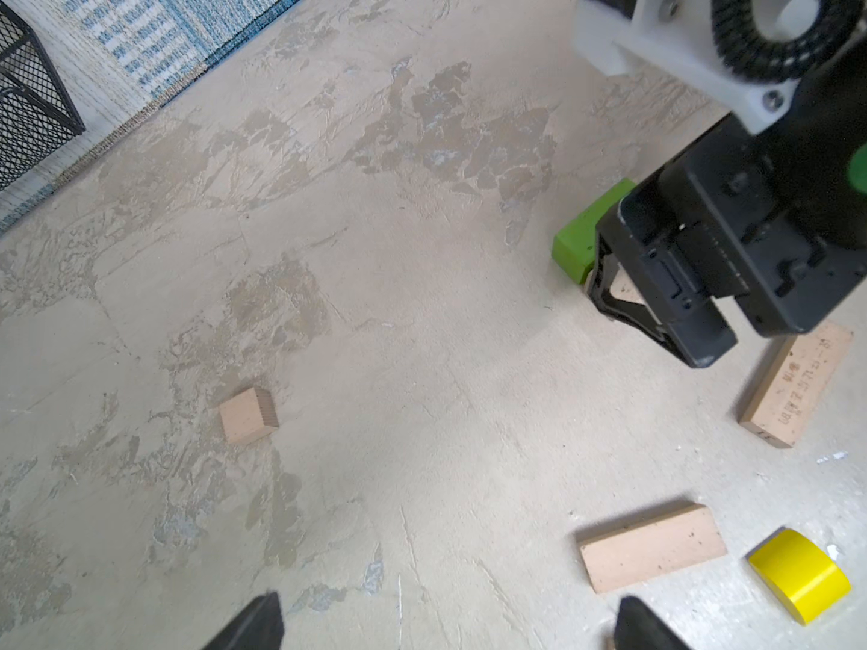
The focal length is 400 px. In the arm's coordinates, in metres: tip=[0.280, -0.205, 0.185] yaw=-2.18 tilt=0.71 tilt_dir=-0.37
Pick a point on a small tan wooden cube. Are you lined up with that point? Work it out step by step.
Small tan wooden cube: pixel (247, 415)
Spot straight below the gripper: (498, 494)
Gap right in the picture ≈ -0.173 m
Gap up in the picture ≈ 0.049 m
Picture right, in the arm's axes = (cos(yaw), sin(yaw)) = (cos(-2.18), sin(-2.18)) = (-0.572, -0.820)
Picture up, in the arm's axes = (-sin(yaw), cos(yaw)) = (0.820, -0.572)
Move = gap right · picture right + gap up · picture up = -0.173 · (-0.572, -0.820) + 0.049 · (0.820, -0.572) = (0.139, 0.114) m
Goal = tip + move = (0.280, -0.205) + (0.139, 0.114) = (0.419, -0.091) m
Length of the move = √(0.139² + 0.114²) = 0.180 m
Lined up (within 0.02 m)? 0.180 ≥ 0.02, so no
